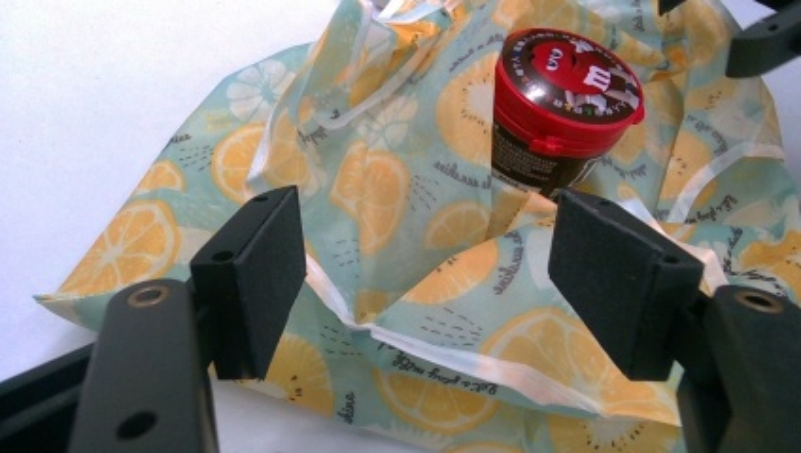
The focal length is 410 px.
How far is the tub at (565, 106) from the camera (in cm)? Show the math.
True size: about 6.1 cm
Edges: (493, 108), (642, 113)
Apparent size = sqrt((642 - 493)^2 + (113 - 108)^2) = 149 px
Depth = focal length * true size / apparent size = 410 * 6.1 / 149 = 16.8 cm
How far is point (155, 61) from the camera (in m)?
0.243
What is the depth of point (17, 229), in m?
0.175
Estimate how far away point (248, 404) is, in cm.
15.1
